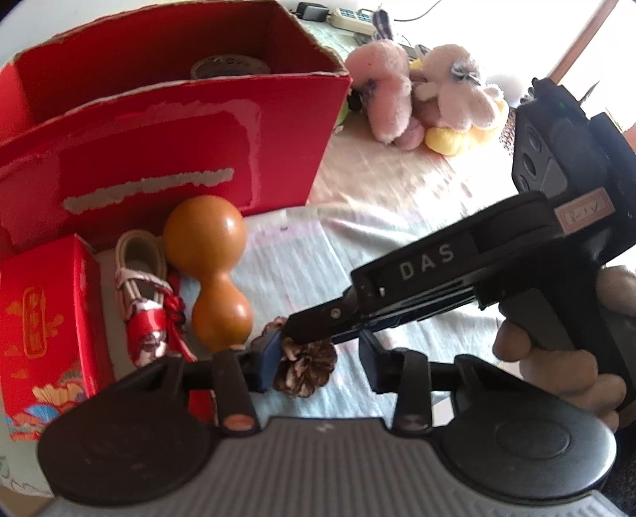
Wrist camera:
camera-to-surface at (285, 97) distance - 14.4cm
measured depth of the brown pine cone at pixel (305, 374) - 16.5cm
the big open red box at pixel (167, 131) distance from lens - 12.9cm
the orange gourd at pixel (207, 254) camera range - 16.8cm
dist the tape roll at pixel (227, 65) to the brown pine cone at pixel (305, 374) - 31.6cm
viewer distance to the tape roll at pixel (227, 65) - 26.1cm
the little shoe at pixel (139, 279) distance to camera - 14.9cm
